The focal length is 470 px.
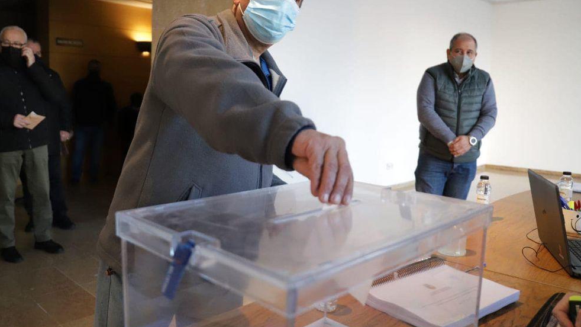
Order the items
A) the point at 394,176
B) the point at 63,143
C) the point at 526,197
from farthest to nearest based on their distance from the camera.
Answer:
the point at 394,176 > the point at 63,143 > the point at 526,197

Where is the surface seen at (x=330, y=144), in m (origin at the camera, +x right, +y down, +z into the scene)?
(0.06, -0.03, 0.66)

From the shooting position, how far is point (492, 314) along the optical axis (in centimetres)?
113

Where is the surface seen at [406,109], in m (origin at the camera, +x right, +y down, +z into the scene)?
(1.64, -0.77, 6.69)

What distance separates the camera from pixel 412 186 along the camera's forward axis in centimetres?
682

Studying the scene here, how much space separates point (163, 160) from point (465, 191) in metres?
2.62

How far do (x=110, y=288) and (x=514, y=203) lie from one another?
2.18 meters

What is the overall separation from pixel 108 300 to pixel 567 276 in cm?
130

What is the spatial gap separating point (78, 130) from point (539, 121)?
7.67m

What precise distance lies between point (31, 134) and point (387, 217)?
128 inches

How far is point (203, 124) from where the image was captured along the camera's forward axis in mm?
759

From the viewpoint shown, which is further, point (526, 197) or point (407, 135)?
point (407, 135)

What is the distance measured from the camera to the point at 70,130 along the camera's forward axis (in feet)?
14.1

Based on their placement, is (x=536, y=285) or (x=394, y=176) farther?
(x=394, y=176)

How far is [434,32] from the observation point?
6986 mm

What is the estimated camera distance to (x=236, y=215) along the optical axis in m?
0.78

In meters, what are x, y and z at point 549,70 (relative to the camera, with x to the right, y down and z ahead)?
(4.50, -1.63, 8.29)

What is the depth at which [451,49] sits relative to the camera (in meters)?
3.10

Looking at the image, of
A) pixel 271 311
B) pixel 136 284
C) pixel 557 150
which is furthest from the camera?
pixel 557 150

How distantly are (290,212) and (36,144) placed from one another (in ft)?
10.4

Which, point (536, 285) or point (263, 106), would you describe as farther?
point (536, 285)

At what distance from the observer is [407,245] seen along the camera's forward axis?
2.29ft

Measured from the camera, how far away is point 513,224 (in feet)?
6.77
